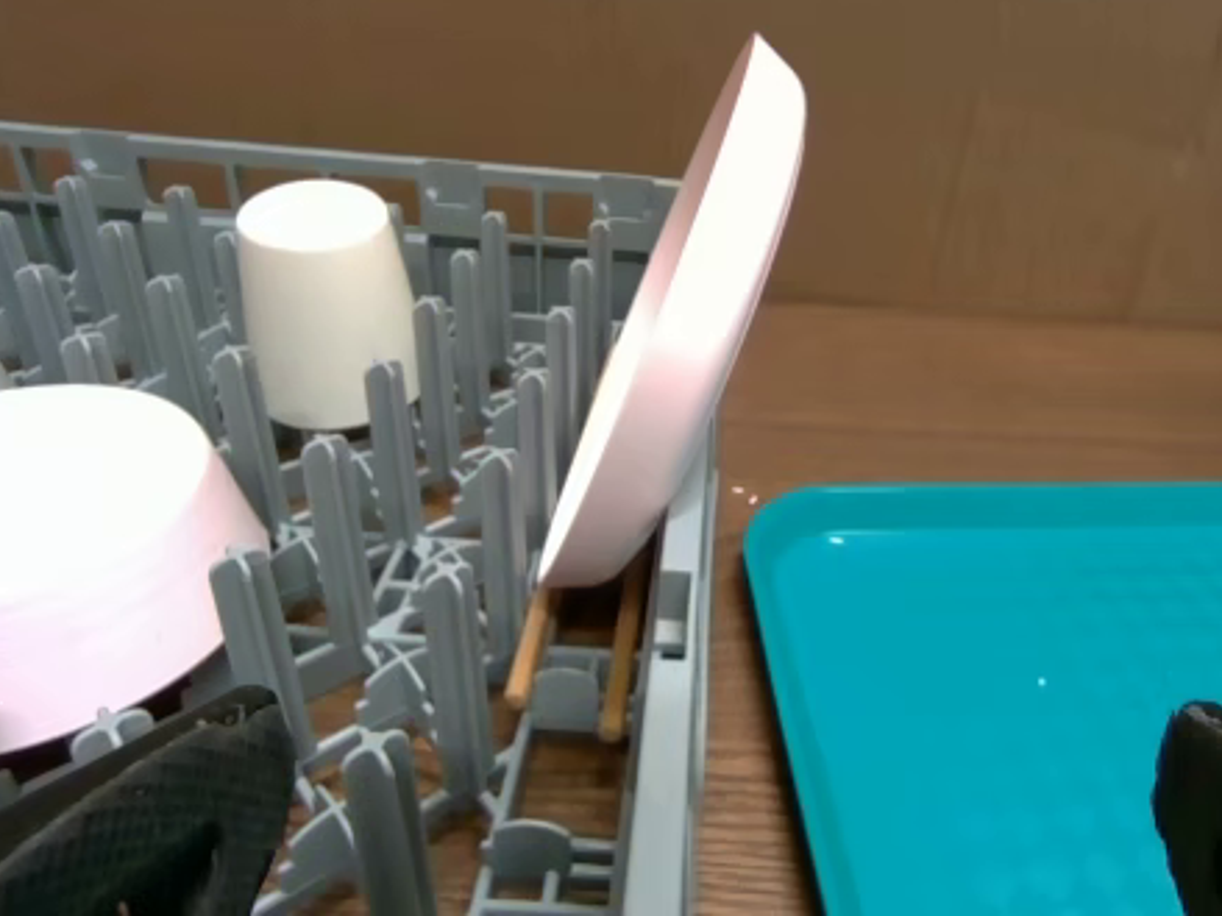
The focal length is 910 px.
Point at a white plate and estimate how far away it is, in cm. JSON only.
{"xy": [683, 332], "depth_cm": 21.3}
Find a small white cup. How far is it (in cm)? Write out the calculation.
Location: (327, 290)
Edge pixels: (243, 314), (412, 295)
Size in the image = √((412 − 243)² + (314 − 295)²) = 170 px
True size ≈ 6.5 cm
Depth = focal length × true size / size in the image = 910 × 6.5 / 170 = 34.8 cm
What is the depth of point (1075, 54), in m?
0.543
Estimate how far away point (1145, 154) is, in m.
0.577
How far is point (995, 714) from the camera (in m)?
0.317
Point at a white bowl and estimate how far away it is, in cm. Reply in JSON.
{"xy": [4, 555], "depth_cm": 20.9}
